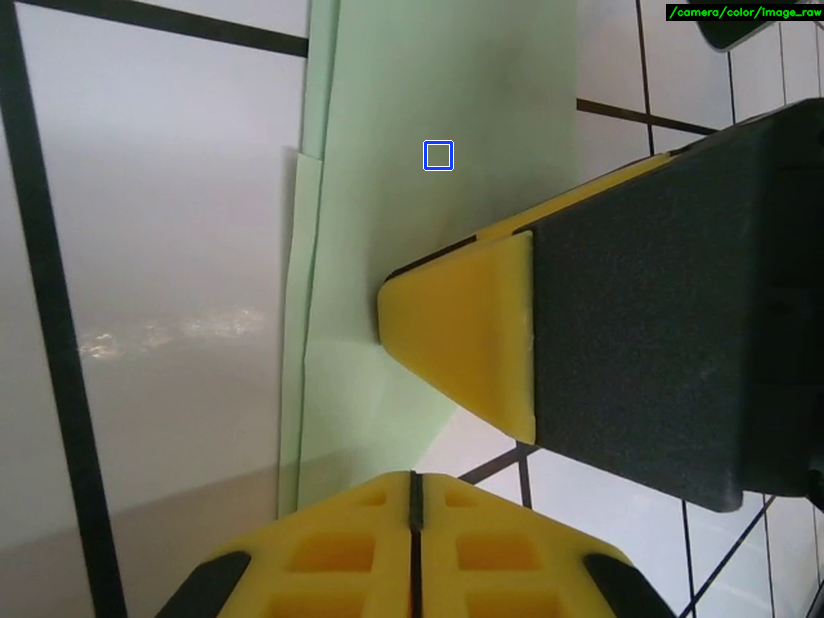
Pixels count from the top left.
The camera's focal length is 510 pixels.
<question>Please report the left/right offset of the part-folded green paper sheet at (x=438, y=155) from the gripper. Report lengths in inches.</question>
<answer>Right by 0.2 in.</answer>
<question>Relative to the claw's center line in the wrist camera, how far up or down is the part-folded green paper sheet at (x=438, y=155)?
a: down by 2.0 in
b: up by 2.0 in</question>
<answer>b</answer>
